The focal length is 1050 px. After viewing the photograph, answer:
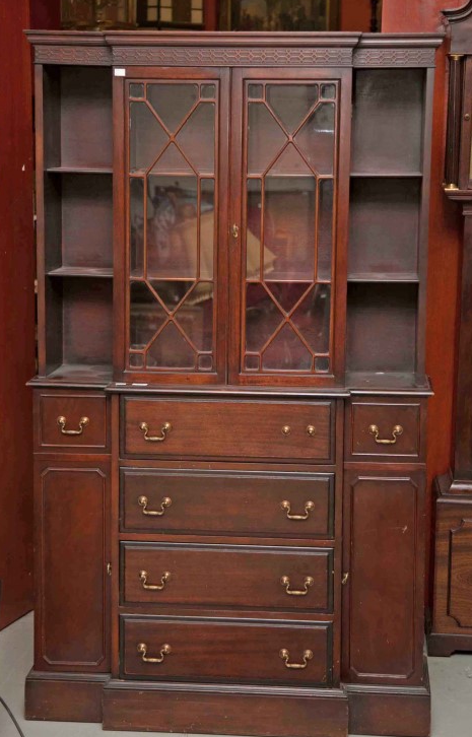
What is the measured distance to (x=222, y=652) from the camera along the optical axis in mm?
3283

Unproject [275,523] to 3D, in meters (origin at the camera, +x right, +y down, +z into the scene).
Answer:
(0.12, 0.48, 3.24)

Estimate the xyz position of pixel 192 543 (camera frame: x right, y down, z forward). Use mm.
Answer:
(-136, 544, 3267)

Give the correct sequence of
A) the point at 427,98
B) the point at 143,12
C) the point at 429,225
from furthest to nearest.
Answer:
the point at 143,12 > the point at 429,225 > the point at 427,98

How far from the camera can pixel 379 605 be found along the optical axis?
129 inches

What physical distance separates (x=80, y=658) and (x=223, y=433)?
0.86 metres

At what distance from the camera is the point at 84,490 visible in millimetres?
3283

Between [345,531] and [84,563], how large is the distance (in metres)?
0.82

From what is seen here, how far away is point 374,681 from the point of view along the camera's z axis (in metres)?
3.28

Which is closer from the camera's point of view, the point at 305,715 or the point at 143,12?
the point at 305,715

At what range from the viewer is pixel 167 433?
3.23 metres

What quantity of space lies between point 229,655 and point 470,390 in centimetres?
122

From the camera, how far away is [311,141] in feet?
10.3

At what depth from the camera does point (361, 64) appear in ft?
10.2

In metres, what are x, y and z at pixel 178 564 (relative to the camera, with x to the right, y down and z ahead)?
(-0.18, 0.61, 3.27)

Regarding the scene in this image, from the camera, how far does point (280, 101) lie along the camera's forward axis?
10.2 ft

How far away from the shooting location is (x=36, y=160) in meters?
3.19

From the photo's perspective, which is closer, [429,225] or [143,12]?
[429,225]

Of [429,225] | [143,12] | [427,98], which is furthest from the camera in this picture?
[143,12]

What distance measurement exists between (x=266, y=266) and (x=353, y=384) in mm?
454

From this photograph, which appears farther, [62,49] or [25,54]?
[25,54]

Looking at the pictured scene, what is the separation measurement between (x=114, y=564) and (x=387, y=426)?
0.95 meters

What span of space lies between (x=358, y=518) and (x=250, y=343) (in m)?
0.63
